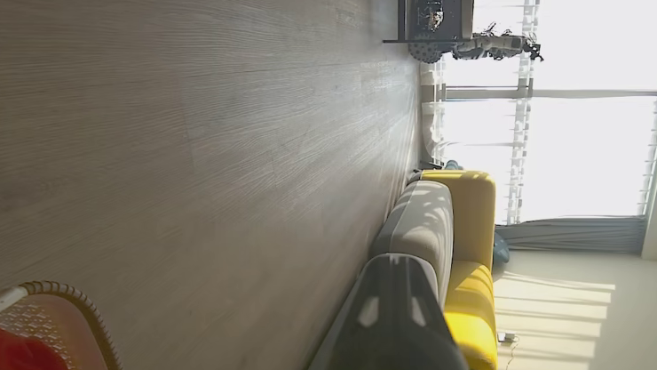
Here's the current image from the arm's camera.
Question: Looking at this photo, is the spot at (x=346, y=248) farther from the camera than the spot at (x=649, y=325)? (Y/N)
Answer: N.

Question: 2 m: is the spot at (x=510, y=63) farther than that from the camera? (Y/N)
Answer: Y.

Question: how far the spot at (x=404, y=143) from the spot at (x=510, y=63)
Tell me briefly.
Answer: About 1.41 m apart.

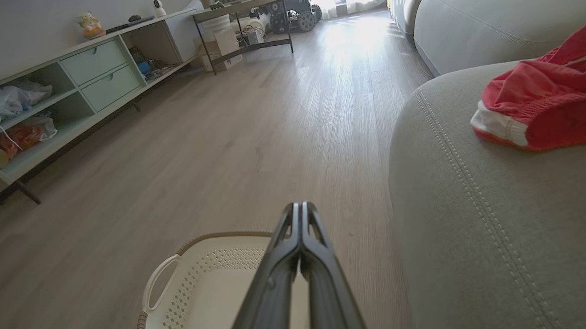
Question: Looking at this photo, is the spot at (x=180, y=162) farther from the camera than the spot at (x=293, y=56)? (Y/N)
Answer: N.

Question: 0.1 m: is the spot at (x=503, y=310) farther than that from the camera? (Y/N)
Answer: Y.

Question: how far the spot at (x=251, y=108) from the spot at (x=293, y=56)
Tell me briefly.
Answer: About 0.93 m apart.

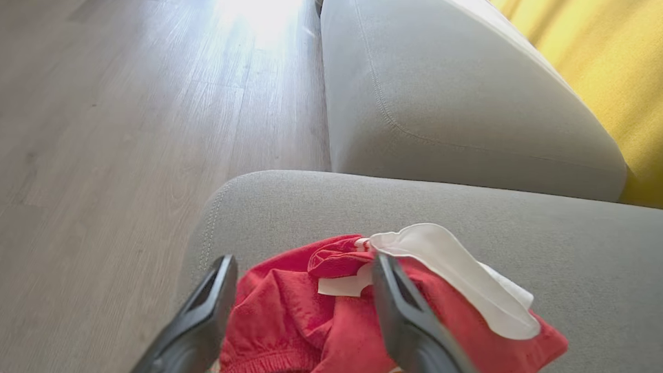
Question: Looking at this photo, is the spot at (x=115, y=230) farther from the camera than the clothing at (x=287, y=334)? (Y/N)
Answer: Y.

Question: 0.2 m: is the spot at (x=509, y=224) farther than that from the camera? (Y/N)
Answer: Y.

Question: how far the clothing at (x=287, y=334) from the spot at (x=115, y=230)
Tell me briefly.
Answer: About 0.61 m apart.

